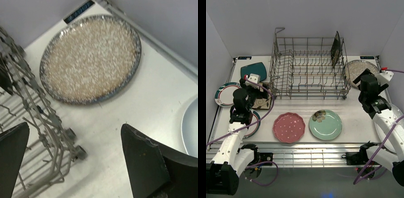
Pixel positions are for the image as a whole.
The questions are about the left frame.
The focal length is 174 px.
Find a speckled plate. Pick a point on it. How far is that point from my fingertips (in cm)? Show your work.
Where the fingertips would meet: at (74, 127), depth ~ 14.9 cm
Speckled plate: at (90, 57), depth ~ 46.1 cm
Ahead = object depth - fingertip depth = 46.1 - 14.9 = 31.2 cm
Right of the fingertips ~ 3.0 cm
Down from the fingertips ~ -15.2 cm
Total distance = sqrt(ahead**2 + right**2 + down**2) = sqrt(31.2**2 + 3.0**2 + (-15.2)**2) = 34.8 cm
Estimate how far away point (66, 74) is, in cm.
46.9
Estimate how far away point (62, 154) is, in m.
0.26
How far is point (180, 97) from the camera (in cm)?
36.1
